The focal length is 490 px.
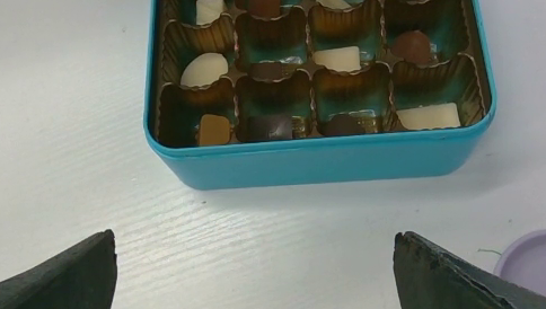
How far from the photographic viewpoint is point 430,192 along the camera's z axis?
28.7cm

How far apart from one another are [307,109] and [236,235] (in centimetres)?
8.6

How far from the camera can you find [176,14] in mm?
309

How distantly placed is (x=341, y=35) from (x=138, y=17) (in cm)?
15.5

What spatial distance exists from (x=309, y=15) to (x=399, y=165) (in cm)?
10.2

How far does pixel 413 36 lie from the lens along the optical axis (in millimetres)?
301

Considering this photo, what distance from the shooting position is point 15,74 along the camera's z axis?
35.9cm

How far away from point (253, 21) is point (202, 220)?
12.4 cm

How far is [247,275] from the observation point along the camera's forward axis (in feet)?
0.923

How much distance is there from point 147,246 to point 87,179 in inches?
2.53

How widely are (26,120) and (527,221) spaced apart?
330 mm

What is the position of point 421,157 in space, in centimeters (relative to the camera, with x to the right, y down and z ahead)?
(7.8, 0.2, 26.0)

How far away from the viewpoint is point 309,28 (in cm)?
29.4

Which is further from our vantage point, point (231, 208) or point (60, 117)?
point (60, 117)

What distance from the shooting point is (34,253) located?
30.3cm

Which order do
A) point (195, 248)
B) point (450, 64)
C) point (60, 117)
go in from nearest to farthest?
point (450, 64) < point (195, 248) < point (60, 117)

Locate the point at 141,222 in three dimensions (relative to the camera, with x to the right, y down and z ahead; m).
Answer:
(-0.083, 0.043, 0.302)

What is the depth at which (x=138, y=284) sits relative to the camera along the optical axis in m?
0.287

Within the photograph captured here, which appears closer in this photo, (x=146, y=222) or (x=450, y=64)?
(x=450, y=64)

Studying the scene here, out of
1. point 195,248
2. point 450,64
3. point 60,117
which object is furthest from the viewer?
point 60,117

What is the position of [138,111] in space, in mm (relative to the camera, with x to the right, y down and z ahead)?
(-92, -29, 333)

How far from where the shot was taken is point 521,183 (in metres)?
0.282
